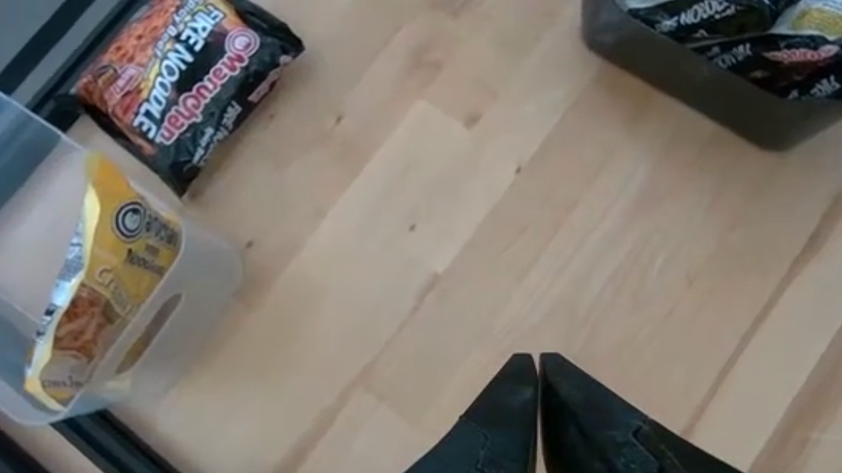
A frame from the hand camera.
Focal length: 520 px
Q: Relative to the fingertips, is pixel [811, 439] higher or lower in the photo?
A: lower
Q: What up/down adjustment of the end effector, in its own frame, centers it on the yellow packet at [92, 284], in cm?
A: 2.8 cm down
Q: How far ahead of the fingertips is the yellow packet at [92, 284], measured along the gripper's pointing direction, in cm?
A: about 14.0 cm
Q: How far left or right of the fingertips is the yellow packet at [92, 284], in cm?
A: 20.8 cm left
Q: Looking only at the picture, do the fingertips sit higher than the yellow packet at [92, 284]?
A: no
